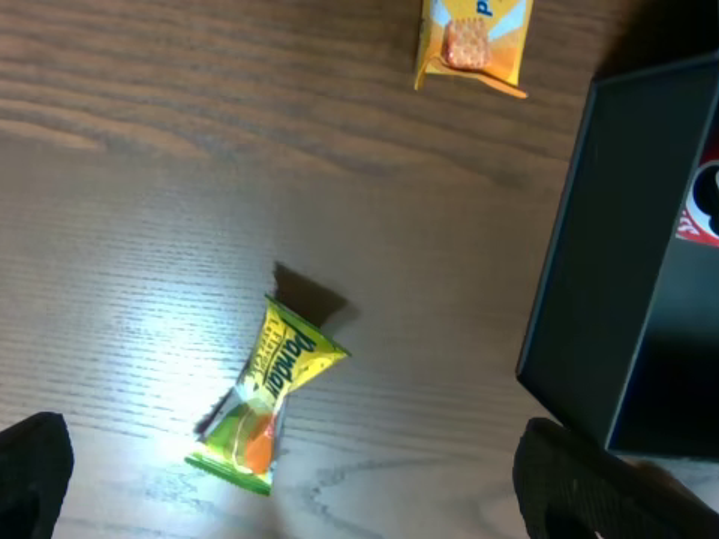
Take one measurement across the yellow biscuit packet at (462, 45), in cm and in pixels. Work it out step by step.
Physical size ≈ 5.1 cm
Edges: (420, 43), (523, 49)
Apparent size = √((523 − 420)² + (49 − 43)²) = 103 px
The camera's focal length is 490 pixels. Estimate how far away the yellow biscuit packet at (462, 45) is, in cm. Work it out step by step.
Distance from the camera = focal length × physical size ÷ apparent size = 490 × 5.1 ÷ 103 = 24.3 cm
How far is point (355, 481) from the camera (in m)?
0.324
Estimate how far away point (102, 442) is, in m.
0.312
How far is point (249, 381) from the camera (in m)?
0.285
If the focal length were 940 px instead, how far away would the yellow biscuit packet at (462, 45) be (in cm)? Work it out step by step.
Distance from the camera = focal length × physical size ÷ apparent size = 940 × 5.1 ÷ 103 = 46.5 cm
